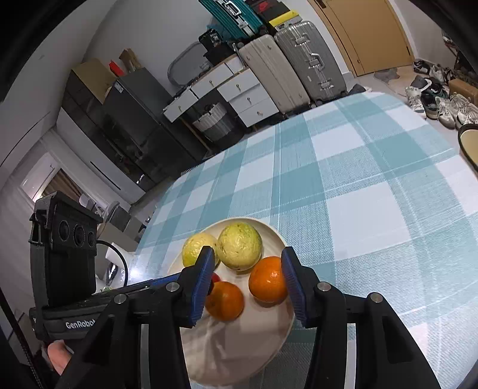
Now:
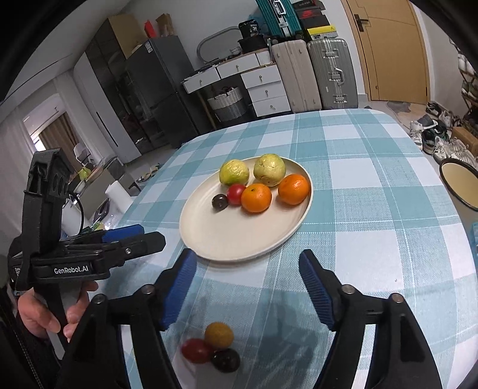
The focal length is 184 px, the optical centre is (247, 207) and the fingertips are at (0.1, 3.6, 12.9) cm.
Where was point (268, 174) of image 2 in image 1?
[233, 262]
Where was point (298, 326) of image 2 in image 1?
out of view
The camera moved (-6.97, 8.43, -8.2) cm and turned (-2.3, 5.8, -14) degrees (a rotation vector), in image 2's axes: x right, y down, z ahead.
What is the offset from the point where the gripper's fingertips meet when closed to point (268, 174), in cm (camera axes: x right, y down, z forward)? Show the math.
Match in image 1: (233, 262)
Lens distortion: small
Corrected for the turn = (233, 262) rotated by (2.3, -5.8, 14) degrees = (202, 248)
Shift in y = 248 − 174 = 74 px
Pixels from centre = 248 − 207 = 41 px
Depth = (focal length × move down − pixels from centre × move ahead) / shift = (184 × 8.43 − 41 × (-8.2)) / 74 = (1551.12 − (-336.2)) / 74 = 1887.32 / 74 = 25.5 cm
Right of the camera = (x − centre x) × depth / focal length = (268 − 247) × 25.5 / 184 = 2.9 cm
Down from the camera = (y − centre y) × depth / focal length = (174 − 207) × 25.5 / 184 = -4.6 cm
Offset = (right, down, depth) − fingertips = (2.9, -4.6, 25.5) − (0.1, 3.6, 12.9) = (2.8, -8.2, 12.6) cm
If I closed now, would that point be between the fingertips? no
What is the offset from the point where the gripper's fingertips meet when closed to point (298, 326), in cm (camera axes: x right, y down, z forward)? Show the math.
Match in image 1: out of view, so can't triangulate
Estimated depth ≈ 13.9 cm
Right of the camera ≈ 4.7 cm
Down from the camera ≈ 10.9 cm
Offset = (right, down, depth) − fingertips = (4.7, 10.9, 13.9) − (0.1, 3.6, 12.9) = (4.6, 7.3, 1.0) cm
If I closed now, would that point be between the fingertips? no
